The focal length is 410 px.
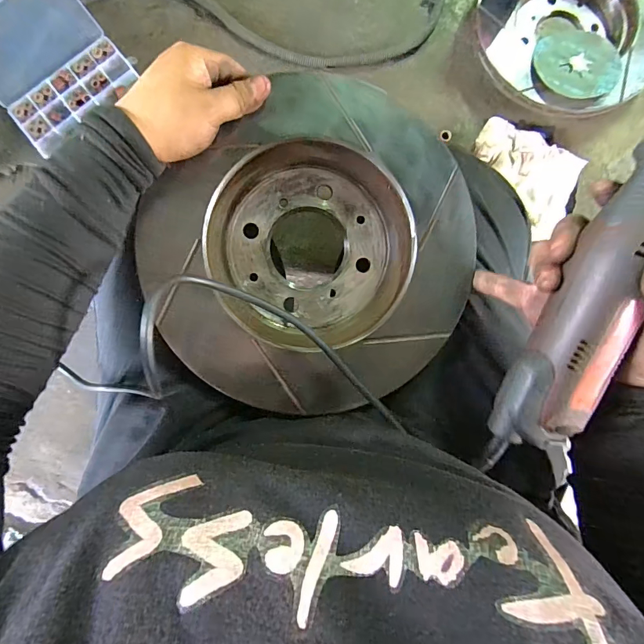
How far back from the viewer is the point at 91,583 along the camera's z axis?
14.8 centimetres

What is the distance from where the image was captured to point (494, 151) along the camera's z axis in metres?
0.545

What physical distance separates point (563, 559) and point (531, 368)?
0.105m

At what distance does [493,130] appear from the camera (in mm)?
544

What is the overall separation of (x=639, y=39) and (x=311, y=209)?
21.07 inches

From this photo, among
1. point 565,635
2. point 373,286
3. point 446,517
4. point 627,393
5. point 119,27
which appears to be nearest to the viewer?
point 565,635

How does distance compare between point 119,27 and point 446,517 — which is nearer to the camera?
point 446,517

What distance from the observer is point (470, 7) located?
0.550 meters

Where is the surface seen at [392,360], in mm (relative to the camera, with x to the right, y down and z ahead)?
(54, 28, 318)

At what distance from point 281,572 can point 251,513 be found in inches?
1.02

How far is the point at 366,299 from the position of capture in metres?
0.350

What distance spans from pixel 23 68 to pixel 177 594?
2.237ft

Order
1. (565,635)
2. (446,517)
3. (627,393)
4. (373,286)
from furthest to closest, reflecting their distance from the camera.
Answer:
(373,286), (627,393), (446,517), (565,635)

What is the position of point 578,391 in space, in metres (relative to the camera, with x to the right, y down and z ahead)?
(0.150, 0.040, 0.248)

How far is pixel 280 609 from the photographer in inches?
5.74

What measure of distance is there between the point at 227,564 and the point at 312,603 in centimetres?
3.4

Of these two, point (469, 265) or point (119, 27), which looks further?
point (119, 27)

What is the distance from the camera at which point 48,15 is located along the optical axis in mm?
497

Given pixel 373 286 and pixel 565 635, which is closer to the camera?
pixel 565 635

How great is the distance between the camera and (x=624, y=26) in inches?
20.67

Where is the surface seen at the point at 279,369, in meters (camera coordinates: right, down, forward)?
(-0.033, 0.035, 0.313)

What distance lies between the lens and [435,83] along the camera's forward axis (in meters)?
0.548

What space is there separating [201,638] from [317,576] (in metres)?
0.045
